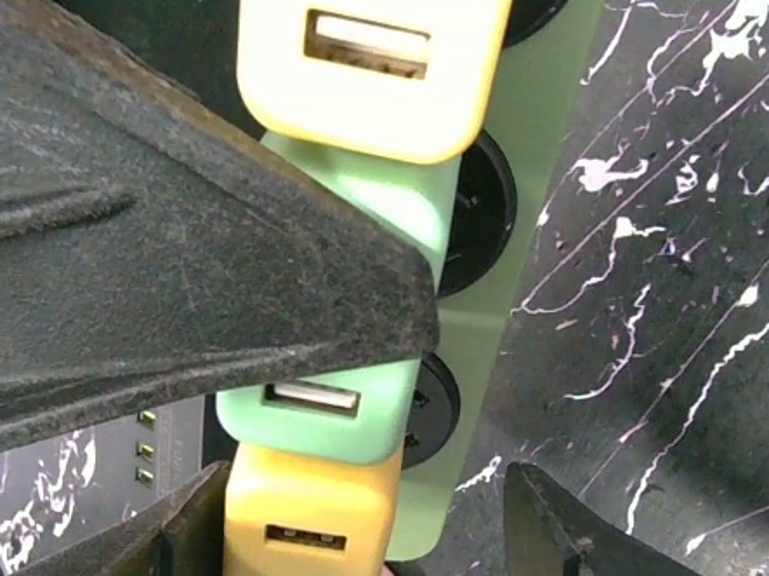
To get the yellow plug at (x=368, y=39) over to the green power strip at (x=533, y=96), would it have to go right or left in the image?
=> right
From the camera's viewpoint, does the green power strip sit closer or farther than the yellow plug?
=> farther
